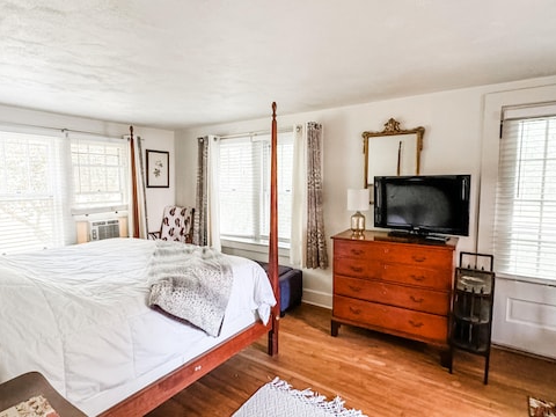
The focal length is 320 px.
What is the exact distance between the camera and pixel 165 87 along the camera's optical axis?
2.69m

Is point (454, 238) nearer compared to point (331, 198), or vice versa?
point (454, 238)

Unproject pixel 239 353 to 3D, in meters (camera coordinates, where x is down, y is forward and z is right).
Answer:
(1.27, 2.76, -0.35)

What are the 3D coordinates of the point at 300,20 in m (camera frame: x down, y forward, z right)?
(-0.95, 1.61, 0.11)

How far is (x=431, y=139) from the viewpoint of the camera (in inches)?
125

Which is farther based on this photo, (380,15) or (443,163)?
(443,163)

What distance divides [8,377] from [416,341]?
117 inches

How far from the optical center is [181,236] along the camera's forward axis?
4726 mm

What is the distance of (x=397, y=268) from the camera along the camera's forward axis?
2825 millimetres

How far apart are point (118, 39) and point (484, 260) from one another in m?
3.38

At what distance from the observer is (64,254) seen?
2736mm

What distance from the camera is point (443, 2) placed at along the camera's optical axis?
1522mm

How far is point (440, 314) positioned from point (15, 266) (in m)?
3.23

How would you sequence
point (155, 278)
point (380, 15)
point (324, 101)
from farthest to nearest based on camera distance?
1. point (324, 101)
2. point (155, 278)
3. point (380, 15)

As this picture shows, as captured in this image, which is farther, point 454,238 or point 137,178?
point 137,178

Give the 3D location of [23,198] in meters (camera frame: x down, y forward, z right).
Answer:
(-0.11, 3.37, -2.85)

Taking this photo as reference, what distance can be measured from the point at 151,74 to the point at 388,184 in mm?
2306

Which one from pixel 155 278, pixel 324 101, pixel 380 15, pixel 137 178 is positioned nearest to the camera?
pixel 380 15

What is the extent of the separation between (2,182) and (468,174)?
4676 millimetres

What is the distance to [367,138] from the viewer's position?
3457 millimetres

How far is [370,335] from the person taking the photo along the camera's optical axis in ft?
10.4

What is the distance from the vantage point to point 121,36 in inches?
67.5

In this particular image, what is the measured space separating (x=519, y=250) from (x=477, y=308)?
75 cm
